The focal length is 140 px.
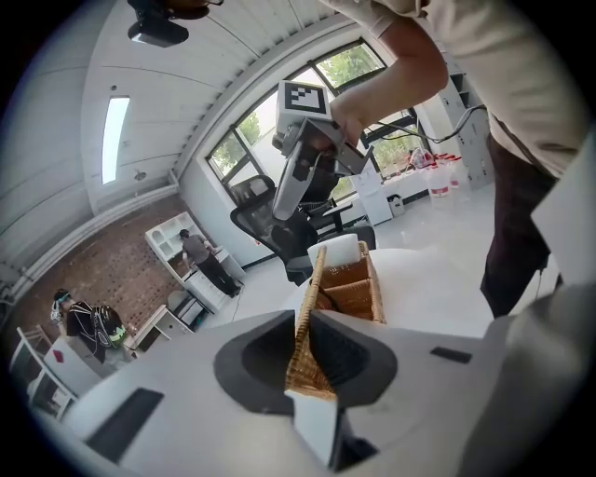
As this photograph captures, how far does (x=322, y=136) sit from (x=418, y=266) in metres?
0.358

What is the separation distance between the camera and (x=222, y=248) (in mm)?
2962

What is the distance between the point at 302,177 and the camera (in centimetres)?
17.5

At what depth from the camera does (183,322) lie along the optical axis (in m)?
1.782

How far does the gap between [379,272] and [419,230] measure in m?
1.444

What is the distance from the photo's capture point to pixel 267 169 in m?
2.394

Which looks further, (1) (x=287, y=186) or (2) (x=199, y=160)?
(2) (x=199, y=160)

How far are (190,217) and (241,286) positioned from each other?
1929 millimetres

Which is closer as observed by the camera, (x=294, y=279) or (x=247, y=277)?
(x=294, y=279)

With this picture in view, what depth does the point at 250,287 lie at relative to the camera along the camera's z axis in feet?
7.745

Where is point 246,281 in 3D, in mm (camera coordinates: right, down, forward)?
(-1078, 822, 2644)

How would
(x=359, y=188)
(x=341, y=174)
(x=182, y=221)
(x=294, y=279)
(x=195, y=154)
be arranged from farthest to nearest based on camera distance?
1. (x=182, y=221)
2. (x=195, y=154)
3. (x=359, y=188)
4. (x=294, y=279)
5. (x=341, y=174)

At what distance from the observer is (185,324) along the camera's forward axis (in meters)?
1.764

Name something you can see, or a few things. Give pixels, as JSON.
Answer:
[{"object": "lid", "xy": [306, 350]}]

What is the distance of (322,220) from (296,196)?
1659mm

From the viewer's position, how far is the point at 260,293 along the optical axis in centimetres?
202.9

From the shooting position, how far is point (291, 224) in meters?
1.029

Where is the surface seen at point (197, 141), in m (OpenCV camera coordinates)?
(-1.865, -1.824, 1.893)
